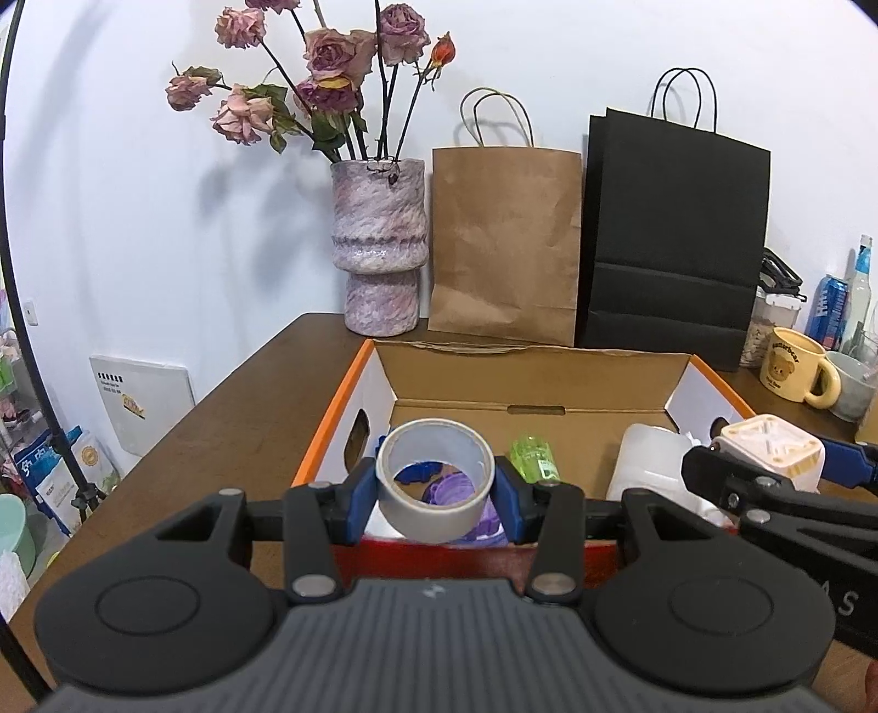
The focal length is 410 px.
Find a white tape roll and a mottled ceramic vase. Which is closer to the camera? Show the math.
White tape roll: at (425, 439), depth ≈ 16.4 cm
Mottled ceramic vase: at (379, 226), depth ≈ 49.1 cm
Compare the depths: 16.4 < 49.1
Answer: white tape roll
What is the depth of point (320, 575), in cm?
6.2
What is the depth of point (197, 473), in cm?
30.6
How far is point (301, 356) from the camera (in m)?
0.518
